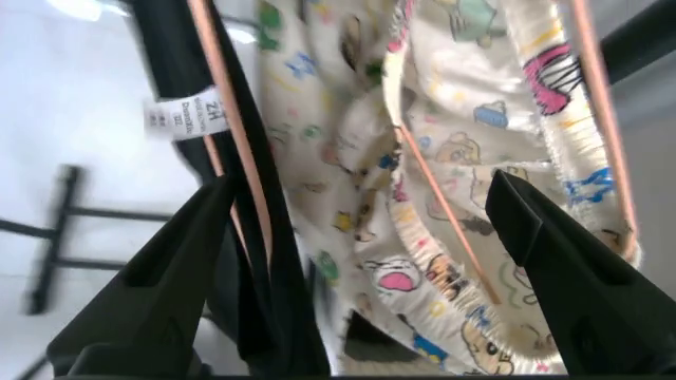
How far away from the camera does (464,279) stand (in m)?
0.222

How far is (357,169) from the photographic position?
0.318 meters

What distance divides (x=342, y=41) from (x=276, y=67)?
0.327 feet

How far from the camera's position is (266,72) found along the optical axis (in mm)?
336

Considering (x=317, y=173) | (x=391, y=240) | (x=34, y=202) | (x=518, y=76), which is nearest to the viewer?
(x=518, y=76)

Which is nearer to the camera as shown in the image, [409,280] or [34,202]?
[409,280]

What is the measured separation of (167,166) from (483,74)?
1.121 metres

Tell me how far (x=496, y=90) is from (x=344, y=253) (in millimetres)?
279

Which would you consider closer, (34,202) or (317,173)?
(317,173)

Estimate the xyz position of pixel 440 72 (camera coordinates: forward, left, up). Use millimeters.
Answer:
(176, -54, 61)

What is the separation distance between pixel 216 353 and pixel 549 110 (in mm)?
1003

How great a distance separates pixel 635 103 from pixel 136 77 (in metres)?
1.785

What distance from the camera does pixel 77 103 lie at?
1.084 meters

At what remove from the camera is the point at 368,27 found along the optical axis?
0.713ft

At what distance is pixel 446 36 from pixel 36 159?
128.3cm

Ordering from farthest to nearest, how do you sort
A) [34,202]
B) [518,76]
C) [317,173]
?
[34,202] > [317,173] > [518,76]

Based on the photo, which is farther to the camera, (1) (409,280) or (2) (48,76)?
(2) (48,76)

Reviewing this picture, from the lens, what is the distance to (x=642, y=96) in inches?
48.83

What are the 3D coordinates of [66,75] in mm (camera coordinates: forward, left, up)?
(1096, 877, 374)

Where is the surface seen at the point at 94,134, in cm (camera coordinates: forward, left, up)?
(107.3, 76.6, 17.8)

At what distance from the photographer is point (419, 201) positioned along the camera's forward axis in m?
0.232

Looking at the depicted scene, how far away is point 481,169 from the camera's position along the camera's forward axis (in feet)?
0.676

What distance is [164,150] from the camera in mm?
1099
